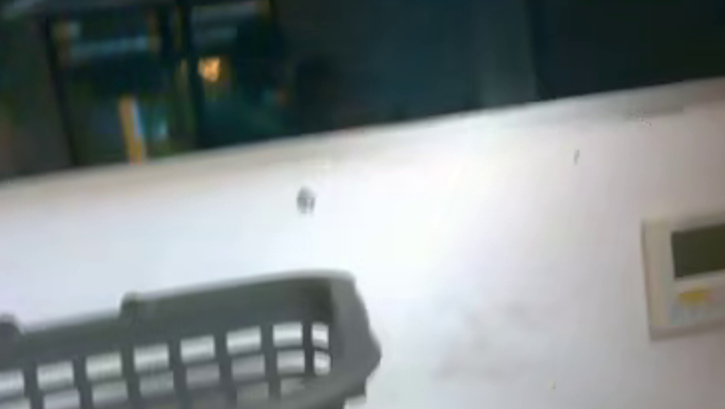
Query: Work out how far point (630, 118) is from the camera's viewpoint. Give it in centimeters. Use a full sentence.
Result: The camera sees point (630, 118) at a depth of 64.7 centimeters.
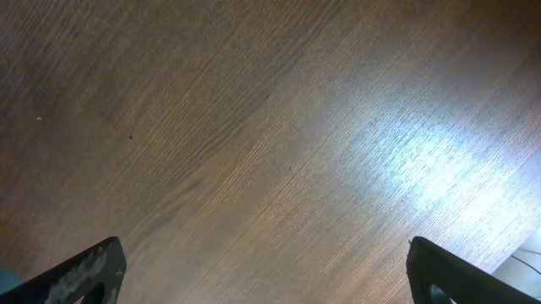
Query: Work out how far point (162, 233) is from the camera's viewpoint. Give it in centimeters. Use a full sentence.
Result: The camera sees point (162, 233) at a depth of 30.1 centimeters.
